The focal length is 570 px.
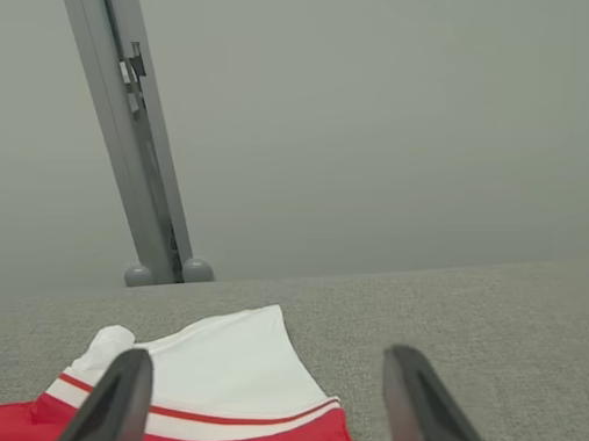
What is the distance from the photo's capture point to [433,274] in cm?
42.5

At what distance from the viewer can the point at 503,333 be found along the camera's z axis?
0.338m

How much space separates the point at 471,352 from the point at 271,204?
0.411m

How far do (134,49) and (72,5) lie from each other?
7.2 centimetres

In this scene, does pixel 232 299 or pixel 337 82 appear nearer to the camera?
pixel 232 299

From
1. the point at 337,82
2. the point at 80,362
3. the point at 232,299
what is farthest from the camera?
the point at 337,82

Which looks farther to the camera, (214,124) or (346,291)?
(214,124)

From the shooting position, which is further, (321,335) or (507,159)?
(507,159)

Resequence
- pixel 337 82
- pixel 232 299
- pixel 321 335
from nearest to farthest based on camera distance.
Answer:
pixel 321 335
pixel 232 299
pixel 337 82

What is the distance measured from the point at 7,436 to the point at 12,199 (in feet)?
1.639

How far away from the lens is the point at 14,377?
327 mm

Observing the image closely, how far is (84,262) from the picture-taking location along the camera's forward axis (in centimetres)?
74.0

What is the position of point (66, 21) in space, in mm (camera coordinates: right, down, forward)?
(-238, -205, 619)

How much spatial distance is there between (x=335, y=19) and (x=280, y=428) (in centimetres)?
46.3

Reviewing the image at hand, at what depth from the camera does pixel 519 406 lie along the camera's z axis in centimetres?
27.7

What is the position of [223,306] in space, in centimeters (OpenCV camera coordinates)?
(-5.0, 6.0, 39.4)

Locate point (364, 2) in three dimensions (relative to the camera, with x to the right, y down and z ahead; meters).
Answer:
(0.066, -0.209, 0.604)

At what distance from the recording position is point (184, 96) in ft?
2.144

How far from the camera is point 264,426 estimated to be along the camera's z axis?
10.25 inches

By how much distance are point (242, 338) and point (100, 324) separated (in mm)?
118

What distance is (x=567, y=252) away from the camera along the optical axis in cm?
69.8

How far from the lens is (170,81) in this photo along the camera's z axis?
64.8cm

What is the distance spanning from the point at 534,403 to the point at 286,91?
448mm
